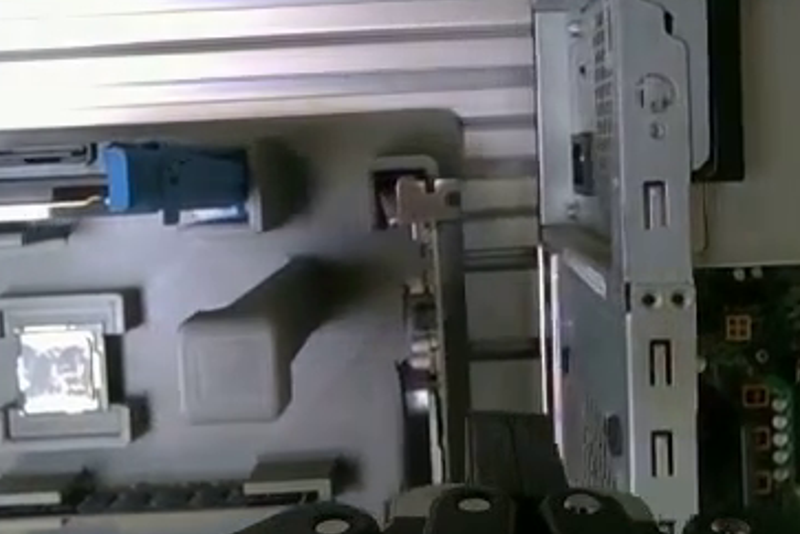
depth of the square silver processor
1. 14 inches
2. 57 inches
3. 36 inches
4. 22 inches
1. 14 inches
Is the square silver processor more than 2 inches wide, edge to edge?
1. No
2. Yes
1. No
